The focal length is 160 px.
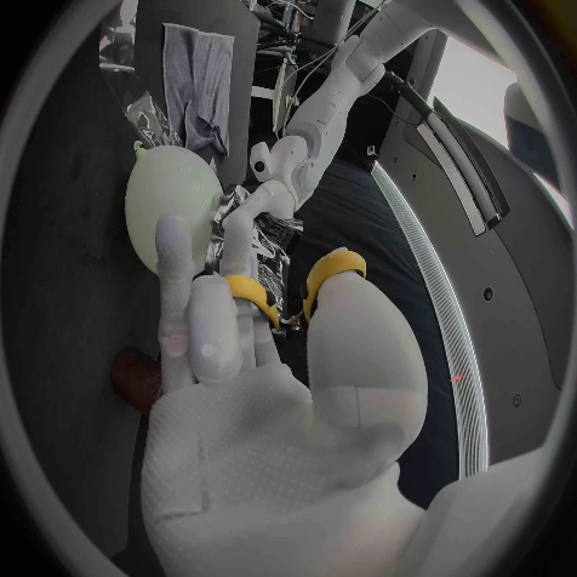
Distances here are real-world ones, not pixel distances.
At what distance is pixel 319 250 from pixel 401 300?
0.772 m

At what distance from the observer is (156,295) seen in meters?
0.285

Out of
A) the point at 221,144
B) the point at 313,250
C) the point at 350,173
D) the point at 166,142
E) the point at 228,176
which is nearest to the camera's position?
the point at 166,142

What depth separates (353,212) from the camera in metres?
1.546

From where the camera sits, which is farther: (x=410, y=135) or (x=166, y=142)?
(x=410, y=135)

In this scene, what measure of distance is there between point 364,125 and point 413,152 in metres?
0.926

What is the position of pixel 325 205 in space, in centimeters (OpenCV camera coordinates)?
(35.2, -62.9, 145.8)

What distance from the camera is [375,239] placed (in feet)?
4.718

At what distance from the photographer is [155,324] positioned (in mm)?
289

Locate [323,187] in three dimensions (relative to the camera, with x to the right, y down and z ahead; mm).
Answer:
(373, -868, 1612)

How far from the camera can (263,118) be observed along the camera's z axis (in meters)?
1.926

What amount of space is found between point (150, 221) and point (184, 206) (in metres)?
0.046

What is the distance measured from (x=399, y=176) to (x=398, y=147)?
0.424 meters

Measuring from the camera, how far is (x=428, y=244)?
4.322 feet

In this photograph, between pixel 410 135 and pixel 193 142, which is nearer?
pixel 193 142

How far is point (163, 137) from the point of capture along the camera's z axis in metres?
0.194

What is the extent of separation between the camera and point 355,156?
7.469ft
